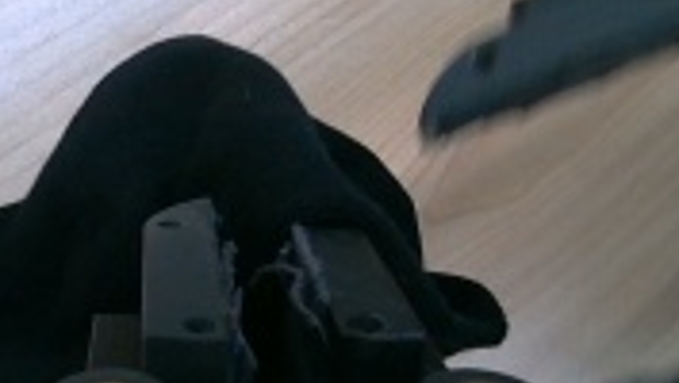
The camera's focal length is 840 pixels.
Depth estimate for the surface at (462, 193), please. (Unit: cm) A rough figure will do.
24 cm
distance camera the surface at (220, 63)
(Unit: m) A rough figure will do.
0.15 m
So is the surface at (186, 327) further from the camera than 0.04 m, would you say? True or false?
true
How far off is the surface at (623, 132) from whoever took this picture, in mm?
269 mm
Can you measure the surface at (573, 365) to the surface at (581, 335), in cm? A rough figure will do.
1 cm
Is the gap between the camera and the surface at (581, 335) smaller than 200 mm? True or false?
false
